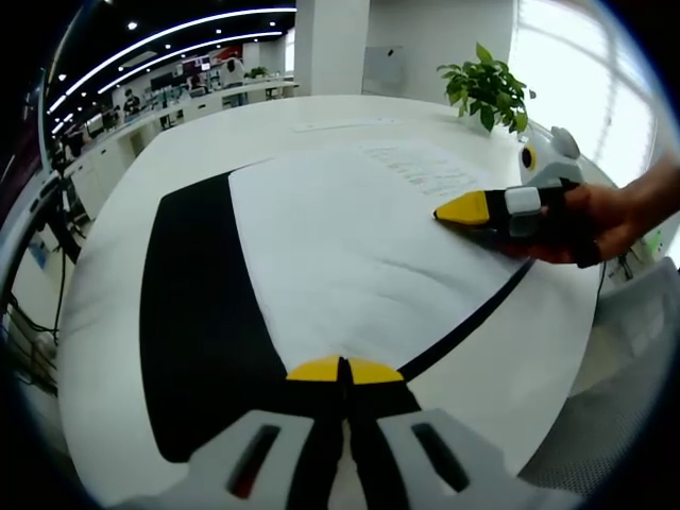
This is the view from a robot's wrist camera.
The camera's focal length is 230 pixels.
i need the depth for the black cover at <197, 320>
13.0 cm.

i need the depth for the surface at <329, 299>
14.7 cm.

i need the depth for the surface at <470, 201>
16.7 cm.

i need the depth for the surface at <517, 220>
14.8 cm.

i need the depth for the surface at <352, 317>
13.9 cm.

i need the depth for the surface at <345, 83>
227.6 cm.

